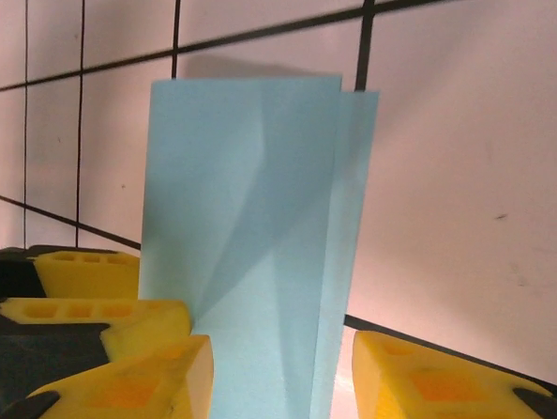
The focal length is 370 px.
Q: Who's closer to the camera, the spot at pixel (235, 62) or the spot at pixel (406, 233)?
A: the spot at pixel (406, 233)
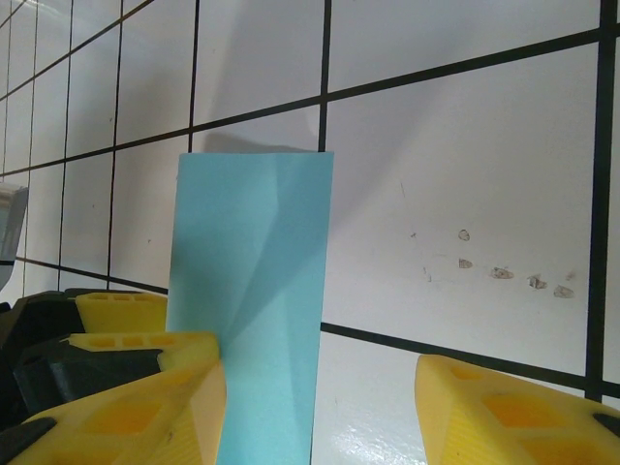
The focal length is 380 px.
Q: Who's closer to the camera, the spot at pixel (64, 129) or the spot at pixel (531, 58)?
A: the spot at pixel (531, 58)
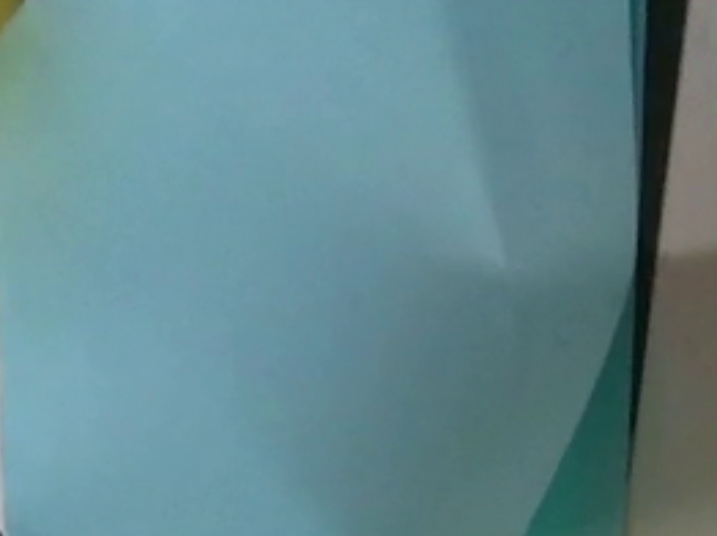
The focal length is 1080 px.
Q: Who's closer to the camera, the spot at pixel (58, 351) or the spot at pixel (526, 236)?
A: the spot at pixel (526, 236)
